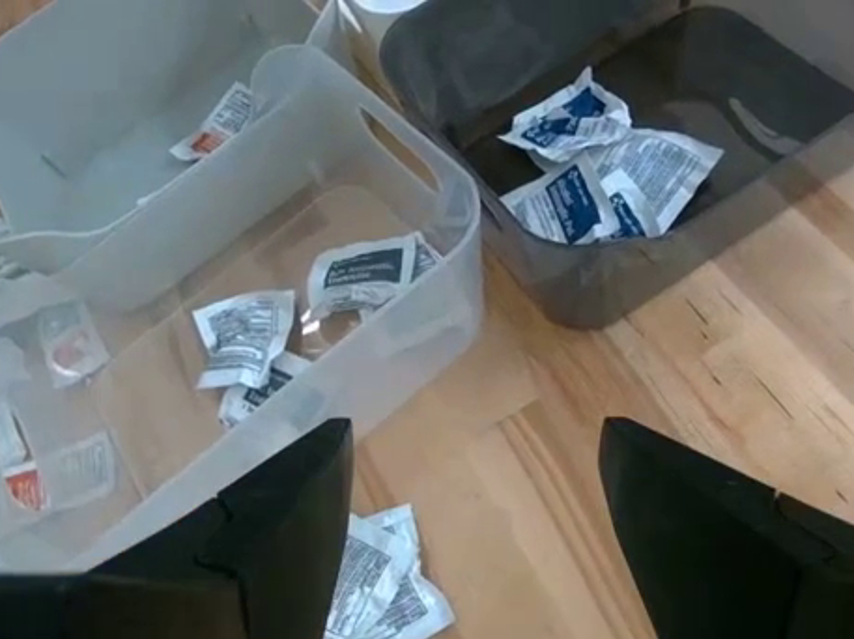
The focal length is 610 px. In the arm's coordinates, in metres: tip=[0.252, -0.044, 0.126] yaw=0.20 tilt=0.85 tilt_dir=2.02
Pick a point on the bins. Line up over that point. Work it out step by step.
Bins: at (413, 333)
Spot straight below the gripper: (555, 543)
Error right in the picture: about -0.041 m
Error up in the picture: about 0.069 m
Picture right, in the arm's axes = (cos(yaw), sin(yaw)) = (cos(0.20), sin(0.20)) = (0.980, 0.199)
Picture up, in the arm's axes = (-sin(yaw), cos(yaw)) = (-0.199, 0.980)
Move = error right * picture right + error up * picture up = -0.041 * (0.980, 0.199) + 0.069 * (-0.199, 0.980) = (-0.054, 0.059) m
New position = tip + move = (0.252, -0.044) + (-0.054, 0.059) = (0.198, 0.015) m
Length of the move = sqrt((-0.054)^2 + 0.059^2) = 0.080 m
Lined up to begin with (within 0.02 m)? 0.080 >= 0.02, so no
